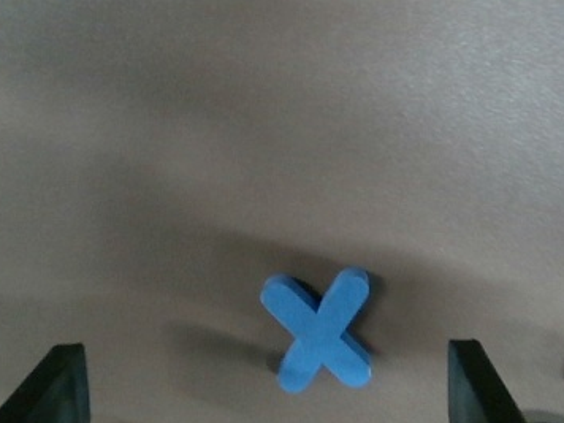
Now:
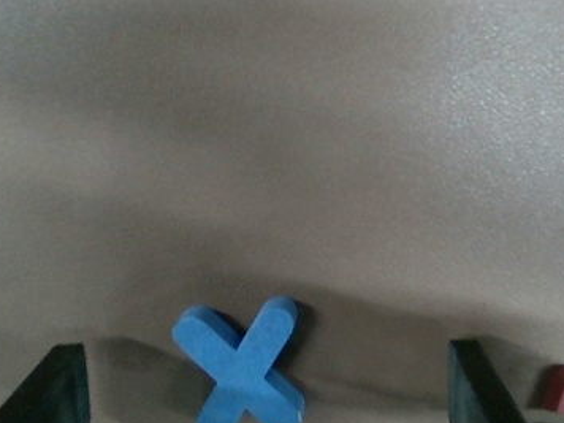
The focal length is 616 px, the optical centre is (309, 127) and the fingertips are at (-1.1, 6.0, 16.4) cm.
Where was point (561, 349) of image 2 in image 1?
out of view
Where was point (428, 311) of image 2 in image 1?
[483, 281]
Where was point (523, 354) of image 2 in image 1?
[563, 319]
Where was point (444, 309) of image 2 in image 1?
[496, 279]
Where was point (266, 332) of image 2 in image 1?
[343, 296]
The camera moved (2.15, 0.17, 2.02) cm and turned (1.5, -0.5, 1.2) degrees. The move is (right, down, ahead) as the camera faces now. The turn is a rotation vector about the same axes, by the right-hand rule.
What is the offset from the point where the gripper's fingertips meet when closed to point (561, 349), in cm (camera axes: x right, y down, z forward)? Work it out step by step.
Same point in image 1: out of view, so can't triangulate
Estimated depth: about 14.4 cm
Right of the camera = (x - centre x) * depth / focal length = (561 - 309) * 14.4 / 616 = 5.9 cm
Down from the camera = (y - centre y) * depth / focal length = (349 - 127) * 14.4 / 616 = 5.2 cm
Offset = (right, down, depth) - fingertips = (5.9, 5.2, 14.4) - (-1.1, 6.0, 16.4) = (7.0, -0.8, -2.0) cm
Between the fingers? no
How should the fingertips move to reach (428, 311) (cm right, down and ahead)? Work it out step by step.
Same point in image 1: (483, 281)
Lens distortion: small
Corrected for the turn = (483, 281) rotated by (-1.5, 0.5, -1.2) degrees = (493, 295)
Shift in x = 493 - 428 = 65 px
Pixels from centre = 493 - 309 = 184 px
Depth = (focal length * move right - pixels from centre * move ahead) / shift = (616 * 2.15 - 184 * 2.02) / 65 = (1324.4 - 371.68) / 65 = 952.72 / 65 = 14.7 cm
Right of the camera = (x - centre x) * depth / focal length = (428 - 309) * 14.7 / 616 = 2.8 cm
Down from the camera = (y - centre y) * depth / focal length = (311 - 127) * 14.7 / 616 = 4.4 cm
Offset = (right, down, depth) - fingertips = (2.8, 4.4, 14.7) - (-1.1, 6.0, 16.4) = (3.9, -1.6, -1.7) cm
Between the fingers? maybe
